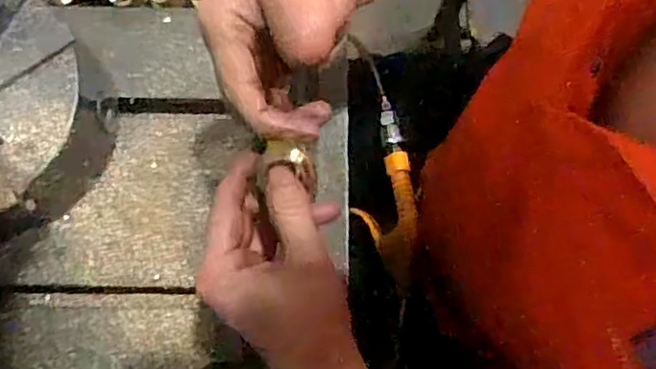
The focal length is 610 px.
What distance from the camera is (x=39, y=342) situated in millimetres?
441

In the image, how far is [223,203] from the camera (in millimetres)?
318

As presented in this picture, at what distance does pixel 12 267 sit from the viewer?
450mm

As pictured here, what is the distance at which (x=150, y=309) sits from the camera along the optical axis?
446mm

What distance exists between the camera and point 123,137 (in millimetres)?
464

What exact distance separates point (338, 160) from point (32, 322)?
0.261 m

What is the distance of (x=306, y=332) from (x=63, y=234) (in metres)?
0.247

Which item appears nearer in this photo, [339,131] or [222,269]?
[222,269]

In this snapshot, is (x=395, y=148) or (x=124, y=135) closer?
(x=124, y=135)

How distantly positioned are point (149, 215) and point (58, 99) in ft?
0.328

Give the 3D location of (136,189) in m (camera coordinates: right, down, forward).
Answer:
(-0.139, 0.004, 0.454)

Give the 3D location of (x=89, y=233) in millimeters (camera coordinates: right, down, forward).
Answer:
(-172, 35, 453)

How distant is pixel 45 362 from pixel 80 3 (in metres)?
0.273

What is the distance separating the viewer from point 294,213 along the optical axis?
1.018 ft

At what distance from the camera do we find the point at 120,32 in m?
0.477

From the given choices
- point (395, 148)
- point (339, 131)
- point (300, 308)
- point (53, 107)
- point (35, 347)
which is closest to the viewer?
point (300, 308)

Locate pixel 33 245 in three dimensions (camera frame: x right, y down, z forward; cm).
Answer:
(-21.2, 4.4, 45.3)

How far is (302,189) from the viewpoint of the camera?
12.48 inches

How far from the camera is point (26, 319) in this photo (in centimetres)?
44.8

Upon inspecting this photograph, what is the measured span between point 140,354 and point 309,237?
19.8cm

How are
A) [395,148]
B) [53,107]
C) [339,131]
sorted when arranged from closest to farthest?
[53,107], [339,131], [395,148]

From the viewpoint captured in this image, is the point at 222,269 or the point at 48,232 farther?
the point at 48,232

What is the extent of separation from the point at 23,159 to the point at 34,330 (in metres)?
0.132
